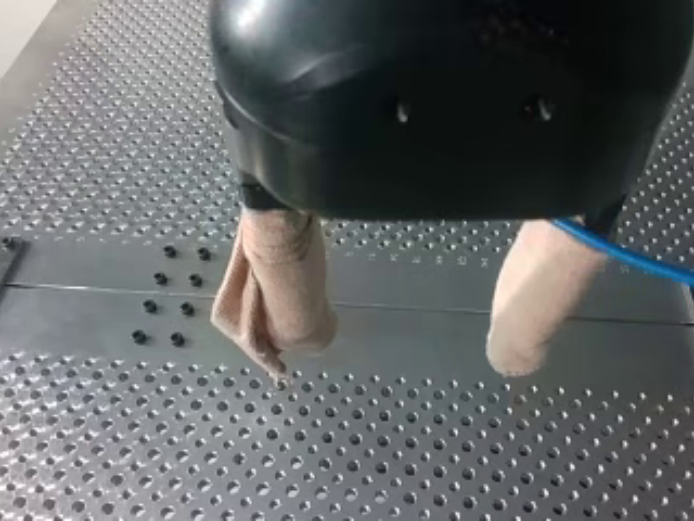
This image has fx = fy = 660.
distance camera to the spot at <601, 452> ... 444 mm.
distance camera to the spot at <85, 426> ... 478 mm.
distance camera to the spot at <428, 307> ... 521 mm.
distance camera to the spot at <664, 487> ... 428 mm.
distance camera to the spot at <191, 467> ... 453 mm.
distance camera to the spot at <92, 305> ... 533 mm.
